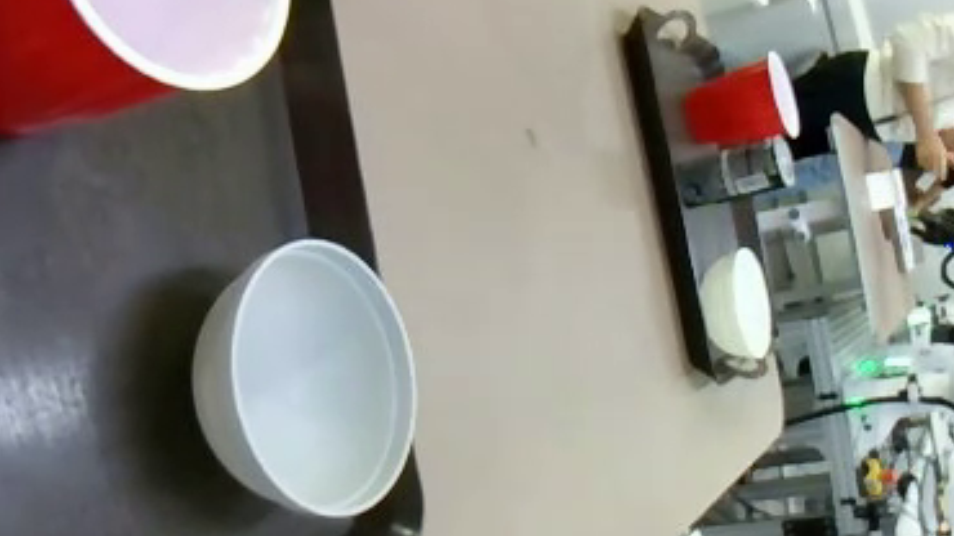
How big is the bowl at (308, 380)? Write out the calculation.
Physical size ≈ 11.7 cm
Edge pixels: (304, 240), (304, 514)
Size in the image = 514 − 240 = 274 px
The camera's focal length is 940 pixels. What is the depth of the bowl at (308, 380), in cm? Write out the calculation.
Distance from the camera = focal length × physical size ÷ size in the image = 940 × 11.7 ÷ 274 = 40.1 cm
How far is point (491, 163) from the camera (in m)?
0.667
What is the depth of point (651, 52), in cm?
94.8
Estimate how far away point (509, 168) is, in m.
0.693
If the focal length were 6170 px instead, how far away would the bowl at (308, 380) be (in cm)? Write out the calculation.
Distance from the camera = focal length × physical size ÷ size in the image = 6170 × 11.7 ÷ 274 = 263.5 cm
